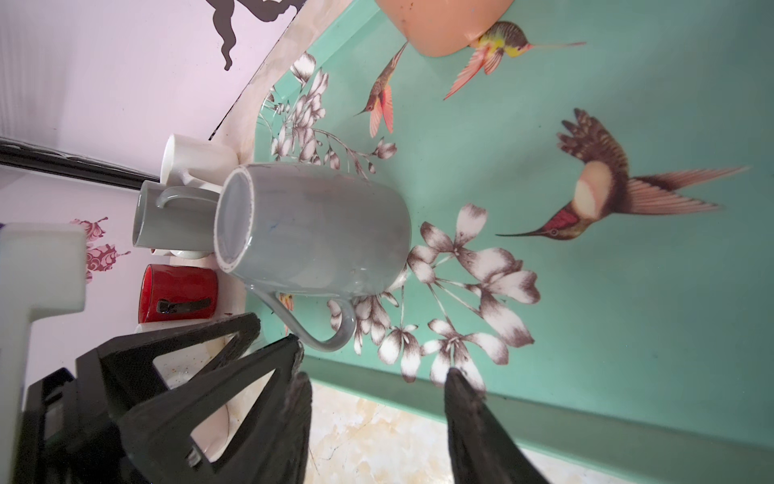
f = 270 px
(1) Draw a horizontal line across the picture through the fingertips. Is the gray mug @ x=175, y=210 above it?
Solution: Yes.
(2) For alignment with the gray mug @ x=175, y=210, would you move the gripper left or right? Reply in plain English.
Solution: Hmm, left.
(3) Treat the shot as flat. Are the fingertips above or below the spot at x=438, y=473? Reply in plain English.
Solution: In the shot, the fingertips are above the spot at x=438, y=473.
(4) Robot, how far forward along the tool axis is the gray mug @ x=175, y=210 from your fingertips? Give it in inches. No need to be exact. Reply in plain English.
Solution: About 10 in along the axis.
